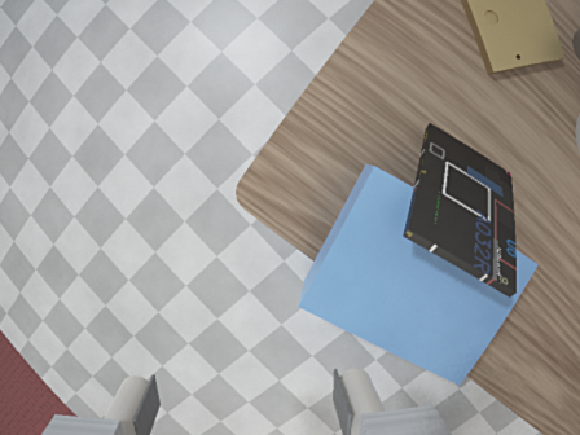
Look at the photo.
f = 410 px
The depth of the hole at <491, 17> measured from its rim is 3 millimetres.
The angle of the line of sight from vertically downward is 10 degrees.
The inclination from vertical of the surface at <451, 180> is 38 degrees.
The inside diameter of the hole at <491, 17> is 13 millimetres.
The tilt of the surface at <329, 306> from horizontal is 0 degrees.
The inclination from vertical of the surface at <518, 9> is 90 degrees.
